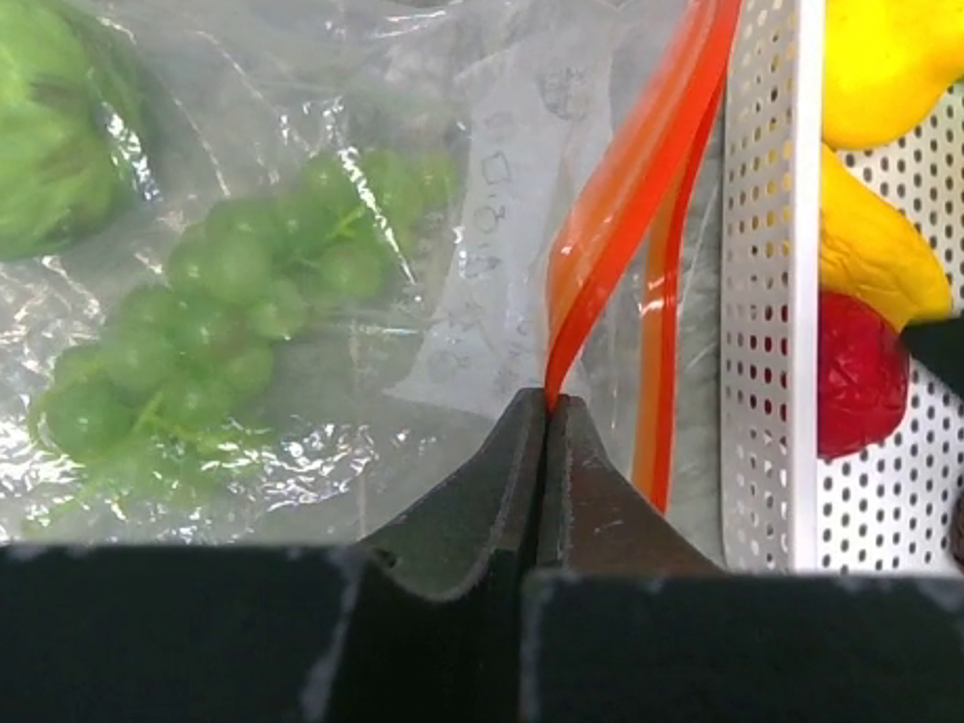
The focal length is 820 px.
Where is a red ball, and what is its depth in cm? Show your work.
Pixel: (864, 361)
Edge pixels: (863, 304), (863, 447)
Size in pixels = 447 − 304 = 143 px
Physical size ≈ 5.5 cm
Depth = focal length × physical size ÷ size in pixels = 820 × 5.5 ÷ 143 = 31.5 cm
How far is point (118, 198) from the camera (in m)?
0.26
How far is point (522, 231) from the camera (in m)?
0.32
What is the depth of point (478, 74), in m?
0.31
